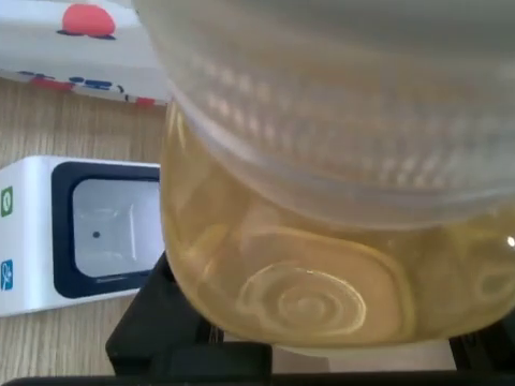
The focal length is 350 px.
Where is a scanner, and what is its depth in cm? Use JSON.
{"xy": [73, 232], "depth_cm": 21.8}
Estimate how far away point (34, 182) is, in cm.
21.3
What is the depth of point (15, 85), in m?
0.262
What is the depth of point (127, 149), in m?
0.329
